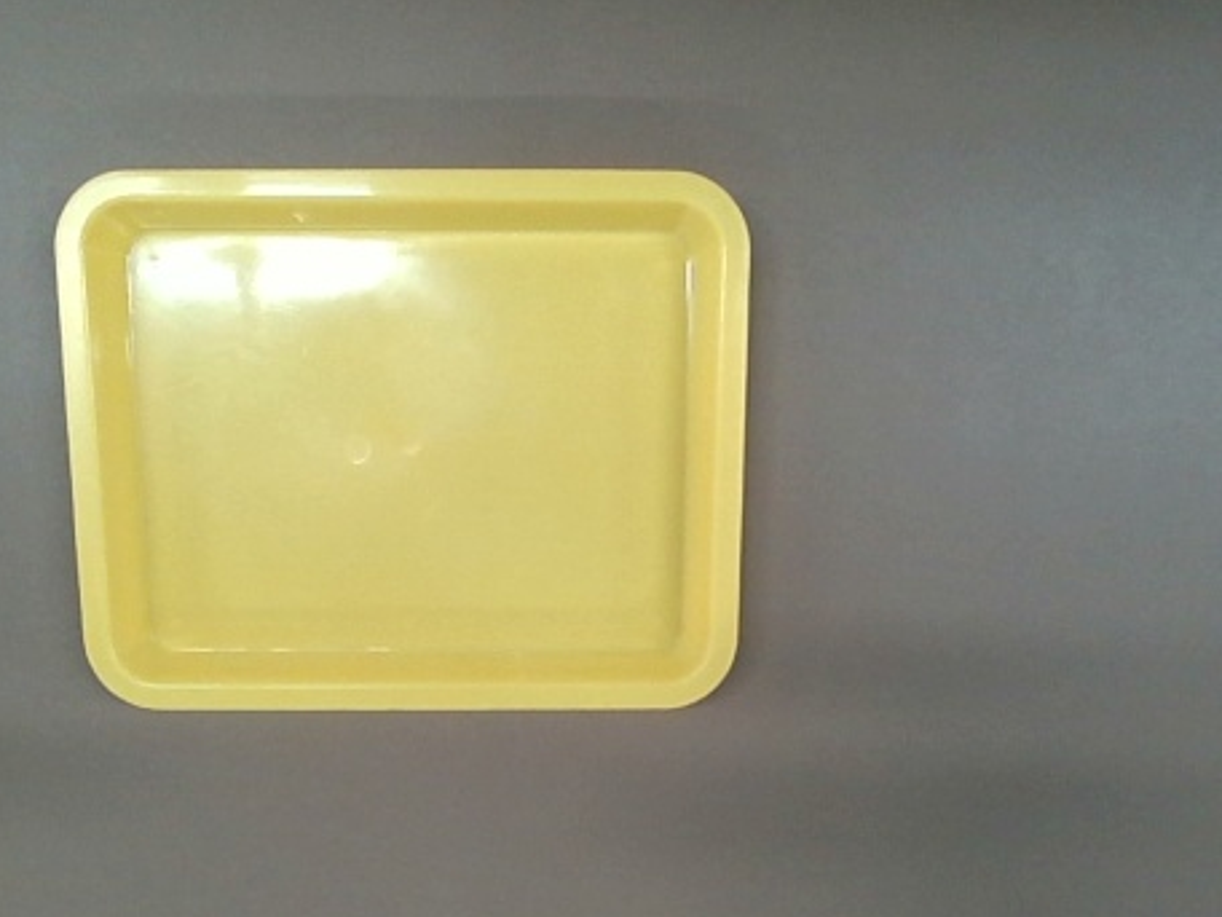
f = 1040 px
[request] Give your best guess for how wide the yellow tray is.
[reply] 33.1 cm
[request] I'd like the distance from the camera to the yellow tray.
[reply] 53.4 cm
